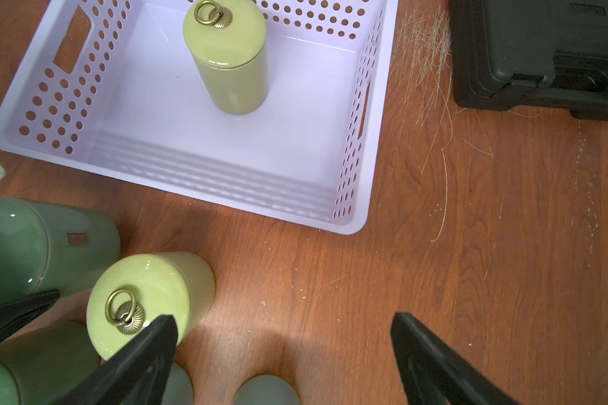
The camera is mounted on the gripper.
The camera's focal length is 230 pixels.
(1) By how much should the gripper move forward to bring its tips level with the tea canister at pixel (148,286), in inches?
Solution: The tea canister at pixel (148,286) is 2.5 inches ahead.
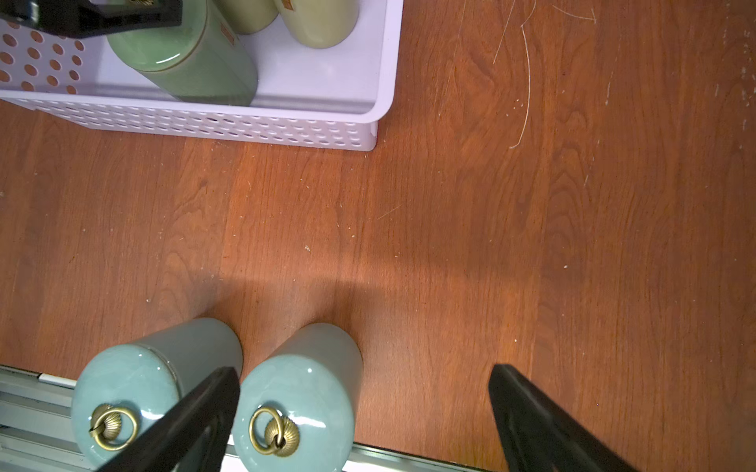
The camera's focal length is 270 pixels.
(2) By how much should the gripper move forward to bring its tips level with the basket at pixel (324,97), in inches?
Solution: The basket at pixel (324,97) is 9.0 inches ahead.
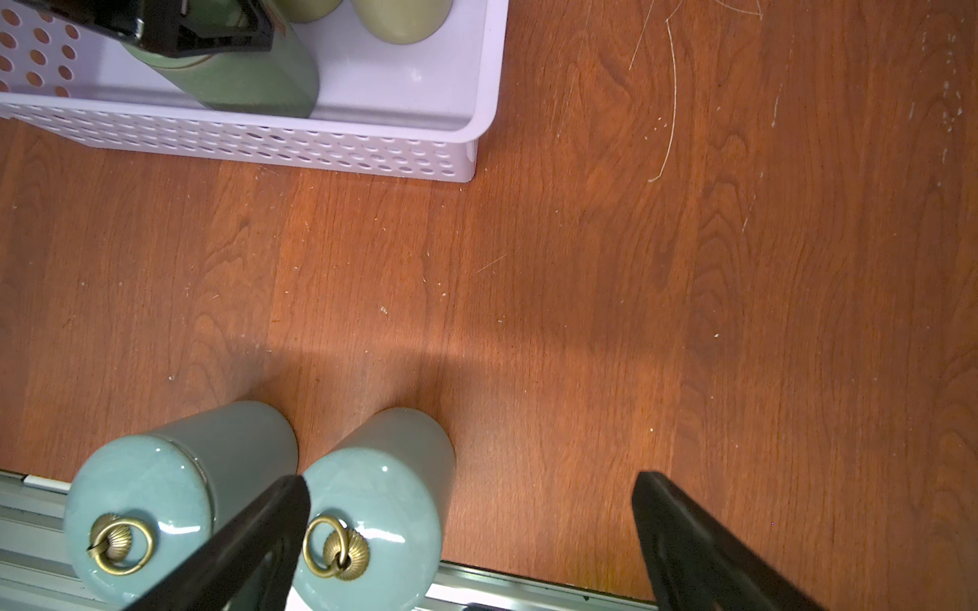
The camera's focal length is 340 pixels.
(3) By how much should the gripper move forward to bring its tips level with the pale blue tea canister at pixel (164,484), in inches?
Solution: The pale blue tea canister at pixel (164,484) is 1.7 inches ahead.
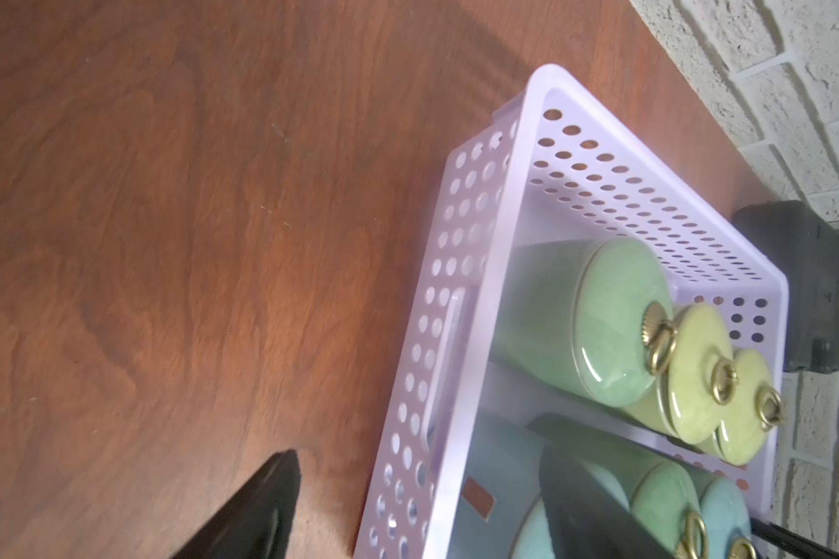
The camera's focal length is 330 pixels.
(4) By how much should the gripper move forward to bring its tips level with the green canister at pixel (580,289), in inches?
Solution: The green canister at pixel (580,289) is 2.6 inches ahead.
